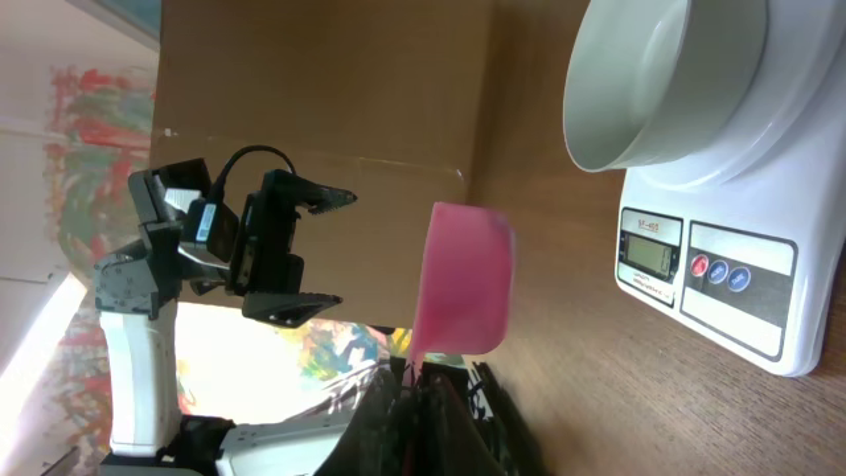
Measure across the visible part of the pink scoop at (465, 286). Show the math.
True size ≈ 3.8 cm
Edges: (456, 353), (476, 208)
Size in the image = √((476 − 456)² + (353 − 208)²) = 146 px
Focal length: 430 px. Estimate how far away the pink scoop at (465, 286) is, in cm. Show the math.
Distance from the camera = focal length × true size ÷ size in the image = 430 × 3.8 ÷ 146 = 11.2 cm
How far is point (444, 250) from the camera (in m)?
0.109
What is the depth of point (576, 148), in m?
0.268
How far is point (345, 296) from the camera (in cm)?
104.3
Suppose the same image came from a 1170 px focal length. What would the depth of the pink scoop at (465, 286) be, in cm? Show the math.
Distance from the camera = focal length × true size ÷ size in the image = 1170 × 3.8 ÷ 146 = 30.5 cm
